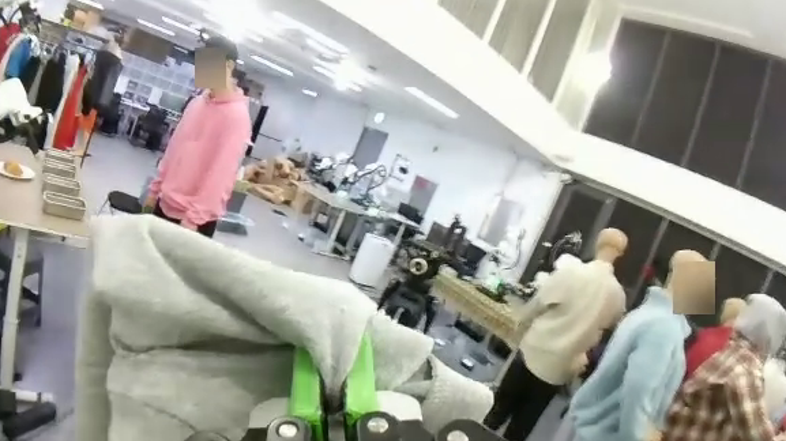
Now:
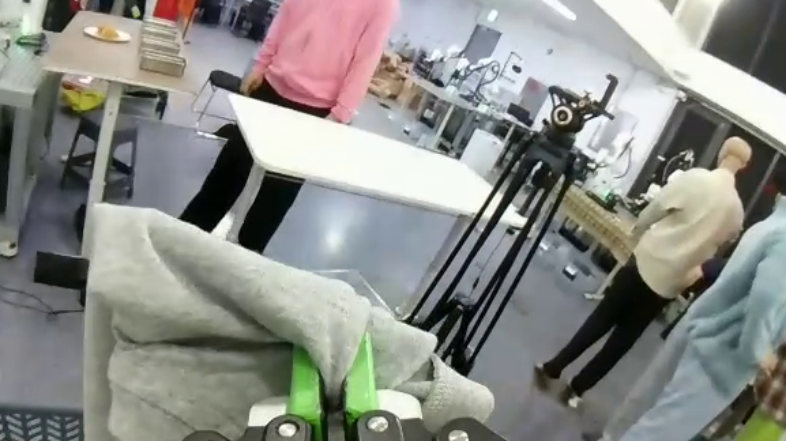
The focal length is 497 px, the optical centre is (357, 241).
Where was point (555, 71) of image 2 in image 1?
[441, 167]
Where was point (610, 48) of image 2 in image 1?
[493, 141]
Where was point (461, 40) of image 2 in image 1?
[350, 142]
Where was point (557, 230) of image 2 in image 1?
[453, 324]
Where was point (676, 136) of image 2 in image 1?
[563, 218]
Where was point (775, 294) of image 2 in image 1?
[647, 381]
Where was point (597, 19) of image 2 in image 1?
[478, 117]
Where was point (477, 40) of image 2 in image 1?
[366, 141]
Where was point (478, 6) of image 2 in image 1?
[366, 108]
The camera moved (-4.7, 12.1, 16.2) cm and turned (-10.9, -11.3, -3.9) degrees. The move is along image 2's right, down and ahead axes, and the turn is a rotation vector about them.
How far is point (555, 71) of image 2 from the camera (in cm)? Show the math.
Same point in image 1: (441, 167)
Lens distortion: too large to triangulate
Estimated depth ≈ 561.6 cm
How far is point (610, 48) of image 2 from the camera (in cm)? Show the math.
Same point in image 1: (493, 141)
Lens distortion: too large to triangulate
Estimated depth ≈ 483.0 cm
